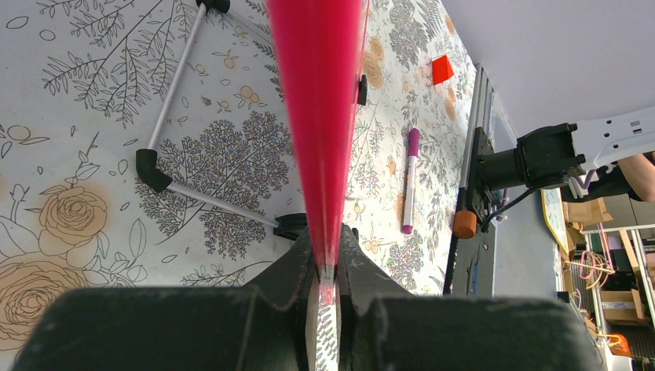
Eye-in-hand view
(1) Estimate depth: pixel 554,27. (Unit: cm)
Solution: It's about 66.1 cm away.
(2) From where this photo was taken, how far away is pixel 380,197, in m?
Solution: Approximately 0.358 m.
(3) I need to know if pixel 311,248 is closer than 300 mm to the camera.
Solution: yes
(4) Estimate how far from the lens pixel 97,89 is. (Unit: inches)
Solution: The camera is 7.2 in from pixel 97,89.
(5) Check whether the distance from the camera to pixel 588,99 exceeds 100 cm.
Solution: no
